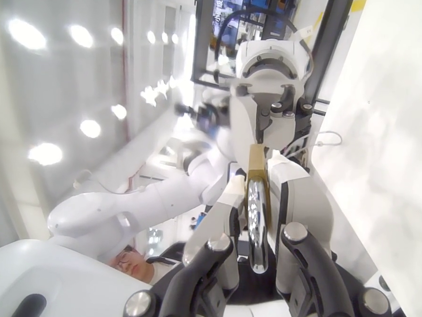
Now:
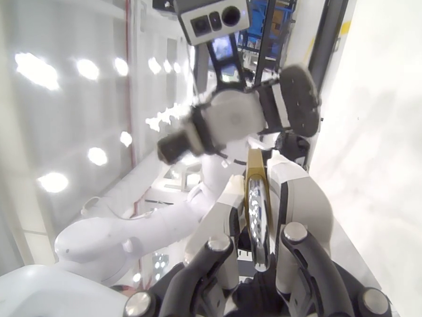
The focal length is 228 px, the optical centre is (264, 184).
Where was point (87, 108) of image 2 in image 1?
[81, 78]
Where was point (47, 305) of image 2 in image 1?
[42, 282]
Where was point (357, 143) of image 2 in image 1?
[365, 129]
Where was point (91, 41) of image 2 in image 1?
[85, 6]
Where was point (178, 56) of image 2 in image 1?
[176, 26]
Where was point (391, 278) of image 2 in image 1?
[392, 267]
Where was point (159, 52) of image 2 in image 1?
[157, 21]
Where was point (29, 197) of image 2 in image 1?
[22, 168]
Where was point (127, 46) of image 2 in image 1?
[124, 13]
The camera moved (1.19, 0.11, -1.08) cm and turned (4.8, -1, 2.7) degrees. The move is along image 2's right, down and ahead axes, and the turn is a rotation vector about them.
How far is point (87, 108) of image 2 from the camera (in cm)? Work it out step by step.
Same point in image 1: (81, 78)
Lens distortion: too large to triangulate
Estimated depth ≈ 383.6 cm
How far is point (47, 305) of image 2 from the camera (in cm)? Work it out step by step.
Same point in image 1: (42, 282)
Lens distortion: too large to triangulate
Estimated depth ≈ 25.1 cm
